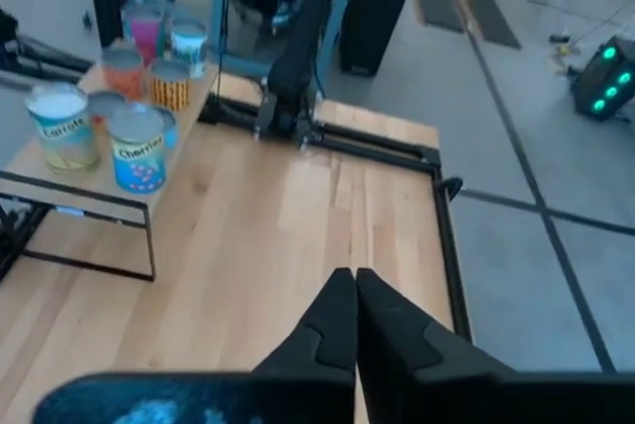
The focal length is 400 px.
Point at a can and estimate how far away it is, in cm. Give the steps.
Position in the image: (57, 100)
Edge pixels: (53, 84), (70, 169)
Size in pixels = √((70 - 53)² + (169 - 84)²) = 87 px
Actual size ≈ 10.7 cm
Depth = focal length × actual size / size in pixels = 400 × 10.7 / 87 = 49.2 cm
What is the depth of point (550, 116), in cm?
312.1
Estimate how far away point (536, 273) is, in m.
2.041
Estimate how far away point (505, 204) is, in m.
2.327
